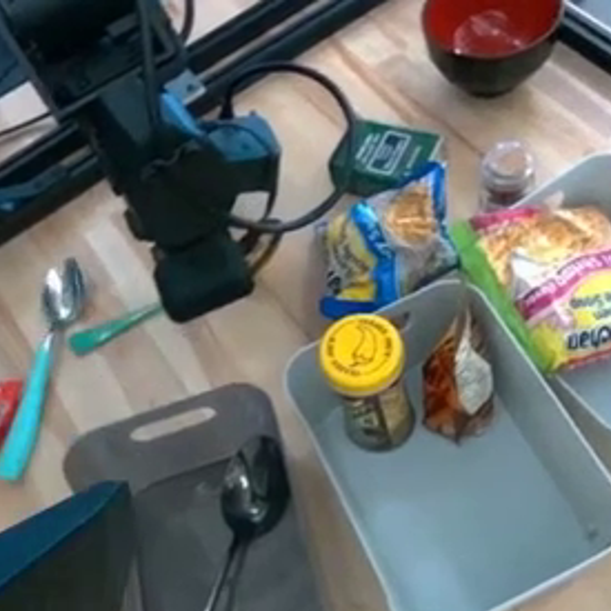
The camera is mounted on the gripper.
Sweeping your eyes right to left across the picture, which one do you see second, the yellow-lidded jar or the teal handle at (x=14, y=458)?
the teal handle

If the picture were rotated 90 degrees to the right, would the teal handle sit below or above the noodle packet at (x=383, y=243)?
above

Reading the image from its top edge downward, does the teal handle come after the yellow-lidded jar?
yes

